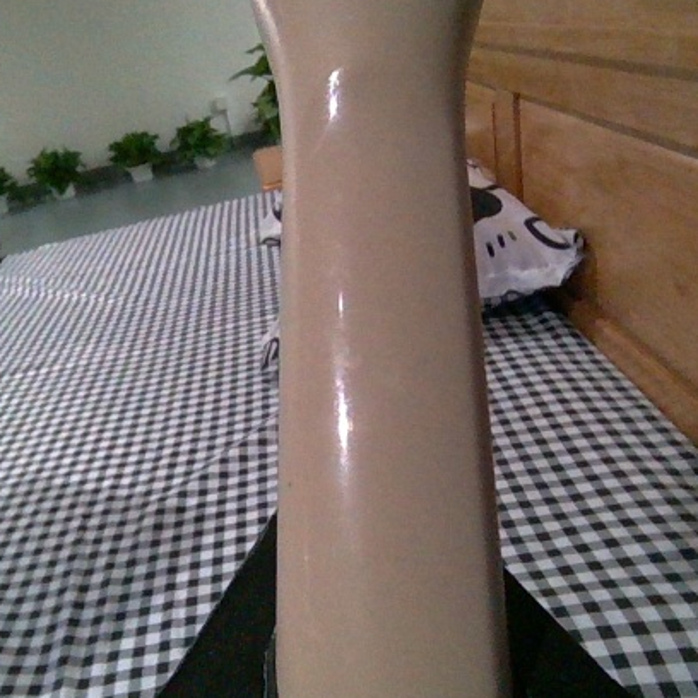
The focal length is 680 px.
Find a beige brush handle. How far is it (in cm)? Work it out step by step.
Position in the image: (387, 384)
Opposite edges: (282, 366), (483, 361)
Apparent size = √((483 - 282)² + (366 - 361)²) = 201 px
Real size ≈ 2.4 cm
Distance = focal length × real size / apparent size = 680 × 2.4 / 201 = 8.1 cm
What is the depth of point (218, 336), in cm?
98.4
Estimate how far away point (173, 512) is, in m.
0.666
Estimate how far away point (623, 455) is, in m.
0.605
